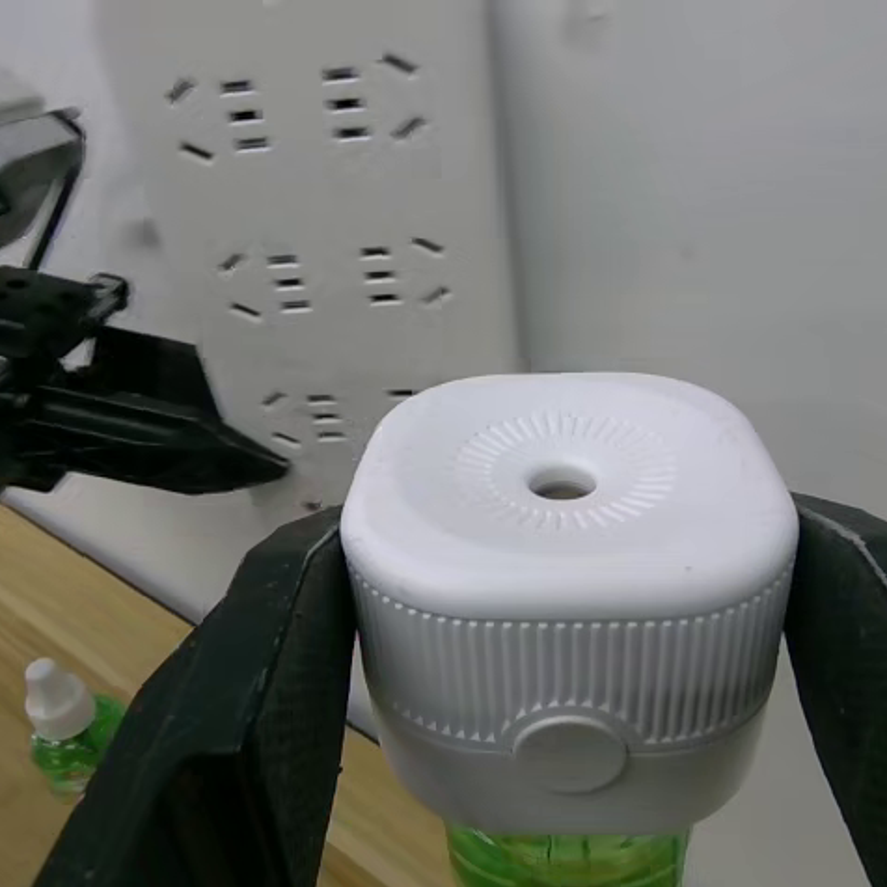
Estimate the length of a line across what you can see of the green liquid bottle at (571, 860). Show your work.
Real size ≈ 3.2 cm
Opposite edges: (451, 859), (682, 861)
Size in the image = √((682 - 451)² + (861 - 859)²) = 231 px
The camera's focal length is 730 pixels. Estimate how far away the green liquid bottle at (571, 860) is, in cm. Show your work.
Depth = focal length × real size / size in the image = 730 × 3.2 / 231 = 10.1 cm
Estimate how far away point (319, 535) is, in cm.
8.5
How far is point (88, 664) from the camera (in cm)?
46.6
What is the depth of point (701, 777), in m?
0.083
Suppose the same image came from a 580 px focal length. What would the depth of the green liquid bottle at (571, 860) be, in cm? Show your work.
Depth = focal length × real size / size in the image = 580 × 3.2 / 231 = 8.0 cm
